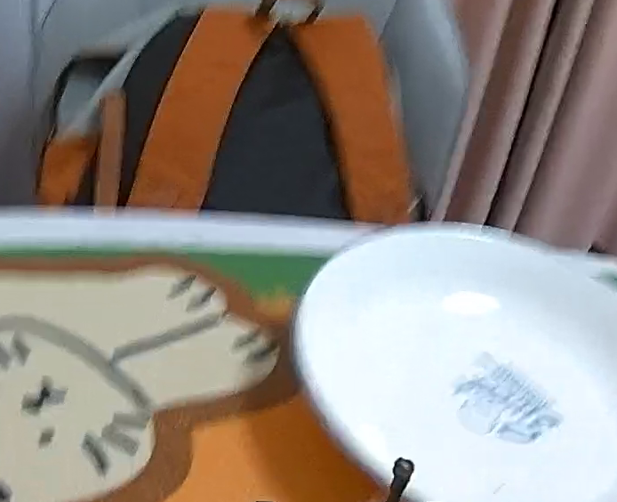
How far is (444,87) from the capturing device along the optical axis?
690mm

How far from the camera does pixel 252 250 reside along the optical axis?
15.38 inches

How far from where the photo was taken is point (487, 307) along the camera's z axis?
35.4 cm

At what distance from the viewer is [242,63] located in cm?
63.9

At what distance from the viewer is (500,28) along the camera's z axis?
1422mm

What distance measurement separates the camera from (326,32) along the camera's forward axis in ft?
2.174

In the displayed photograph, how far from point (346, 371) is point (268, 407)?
4.0cm

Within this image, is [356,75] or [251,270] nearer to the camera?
[251,270]

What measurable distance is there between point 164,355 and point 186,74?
388mm

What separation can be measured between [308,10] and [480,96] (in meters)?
0.972

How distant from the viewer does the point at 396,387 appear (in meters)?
0.299

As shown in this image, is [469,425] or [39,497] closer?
[39,497]

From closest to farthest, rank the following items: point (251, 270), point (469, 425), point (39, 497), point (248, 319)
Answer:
point (39, 497) < point (469, 425) < point (248, 319) < point (251, 270)

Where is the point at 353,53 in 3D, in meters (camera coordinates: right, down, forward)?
(0.043, -0.201, 0.652)

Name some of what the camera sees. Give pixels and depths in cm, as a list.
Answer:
- white plate [500, 382]: 31.8 cm

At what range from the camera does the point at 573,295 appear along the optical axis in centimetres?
35.2

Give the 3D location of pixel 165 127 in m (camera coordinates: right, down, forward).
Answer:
(-0.131, -0.116, 0.596)

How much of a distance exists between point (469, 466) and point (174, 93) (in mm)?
464
